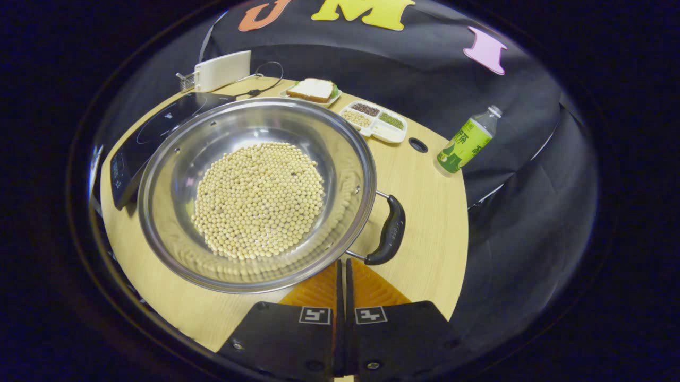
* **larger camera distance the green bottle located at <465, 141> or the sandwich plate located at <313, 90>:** the sandwich plate
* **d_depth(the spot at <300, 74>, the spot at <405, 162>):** 19 centimetres
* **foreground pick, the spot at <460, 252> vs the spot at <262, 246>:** the spot at <262, 246>
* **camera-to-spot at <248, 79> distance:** 45 centimetres
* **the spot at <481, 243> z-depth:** 54 centimetres
